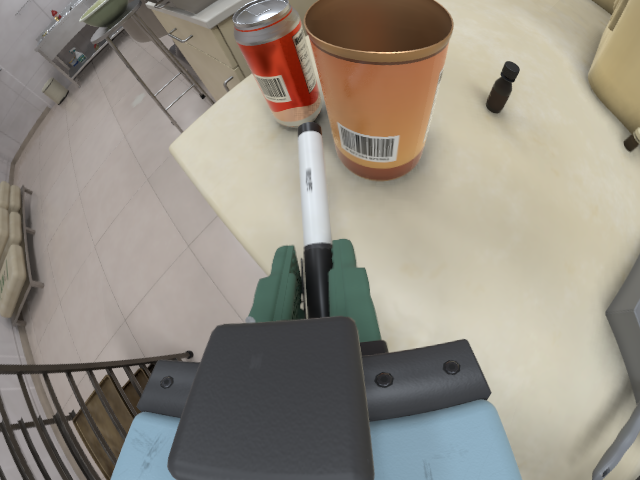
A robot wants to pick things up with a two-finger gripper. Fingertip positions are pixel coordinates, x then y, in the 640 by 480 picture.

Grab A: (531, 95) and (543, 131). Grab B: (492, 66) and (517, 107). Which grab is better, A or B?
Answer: B

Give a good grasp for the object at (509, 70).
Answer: [[486, 76], [519, 95]]

